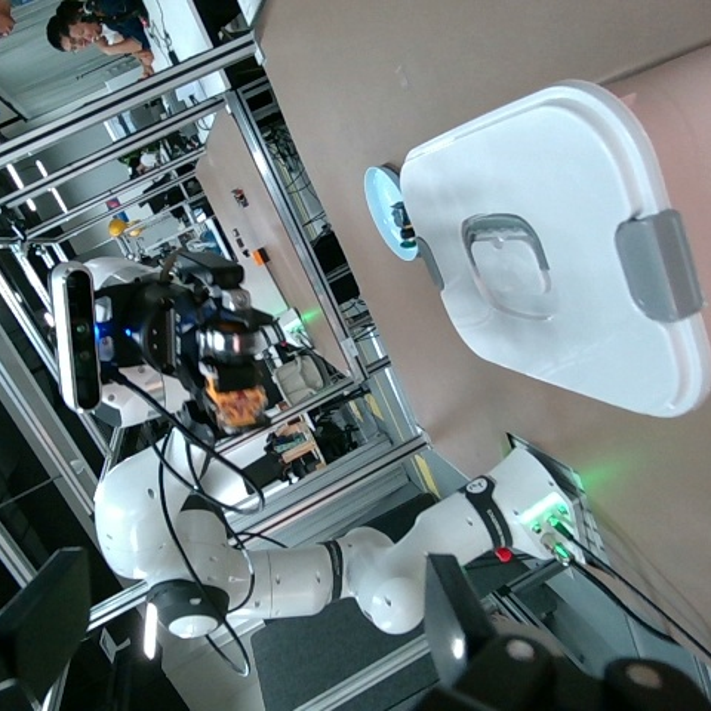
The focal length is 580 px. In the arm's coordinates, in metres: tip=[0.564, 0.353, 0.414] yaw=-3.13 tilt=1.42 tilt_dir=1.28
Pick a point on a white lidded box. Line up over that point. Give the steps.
White lidded box: pixel (563, 239)
Spot straight below the gripper: right of the image
Gap right in the image ≈ -0.073 m
Gap up in the image ≈ -0.197 m
Image right, in the arm's axes = (cos(yaw), sin(yaw)) = (cos(-3.13), sin(-3.13)) = (-1.000, -0.012)
Image up, in the arm's axes = (-sin(yaw), cos(yaw)) = (0.012, -1.000)
Move = gap right * image right + gap up * image up = -0.073 * (-1.000, -0.012) + (-0.197) * (0.012, -1.000) = (0.071, 0.198) m
New position = tip + move = (0.564, 0.353) + (0.071, 0.198) = (0.635, 0.551) m
Length of the move = sqrt(0.071^2 + 0.198^2) = 0.210 m
Lined up already (within 0.02 m)? 0.210 >= 0.02, so no
